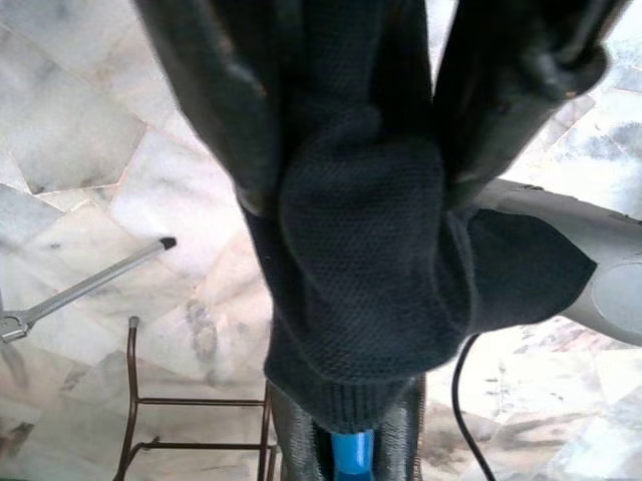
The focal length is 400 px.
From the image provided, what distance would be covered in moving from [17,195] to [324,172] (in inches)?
39.97

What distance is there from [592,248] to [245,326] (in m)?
1.003

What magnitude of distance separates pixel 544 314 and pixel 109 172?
87.0 centimetres

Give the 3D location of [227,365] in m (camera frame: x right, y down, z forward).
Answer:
(-0.291, 0.369, 1.223)

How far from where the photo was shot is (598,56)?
0.063 m

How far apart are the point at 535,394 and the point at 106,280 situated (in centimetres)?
135.9

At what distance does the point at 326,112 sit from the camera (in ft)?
0.238

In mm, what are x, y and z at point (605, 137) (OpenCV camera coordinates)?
(631, -241, 875)

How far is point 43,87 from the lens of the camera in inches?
29.39

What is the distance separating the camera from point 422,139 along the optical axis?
76mm

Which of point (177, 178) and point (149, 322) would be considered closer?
point (177, 178)

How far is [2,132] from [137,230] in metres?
0.313

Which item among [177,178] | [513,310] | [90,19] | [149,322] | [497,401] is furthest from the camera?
[497,401]

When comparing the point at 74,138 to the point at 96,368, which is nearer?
the point at 74,138

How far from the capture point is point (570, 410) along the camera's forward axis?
141.5 centimetres

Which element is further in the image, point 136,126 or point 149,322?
point 149,322

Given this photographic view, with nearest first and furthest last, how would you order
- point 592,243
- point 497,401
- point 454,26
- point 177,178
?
1. point 454,26
2. point 592,243
3. point 177,178
4. point 497,401

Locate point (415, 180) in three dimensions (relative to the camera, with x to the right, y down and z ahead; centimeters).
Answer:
(1.7, -1.2, 7.1)

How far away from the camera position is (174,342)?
3.742 feet

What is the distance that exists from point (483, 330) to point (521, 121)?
0.491 ft

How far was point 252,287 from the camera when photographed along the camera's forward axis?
1.058 m

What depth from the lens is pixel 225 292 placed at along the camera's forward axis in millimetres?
1056

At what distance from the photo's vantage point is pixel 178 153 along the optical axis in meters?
0.838
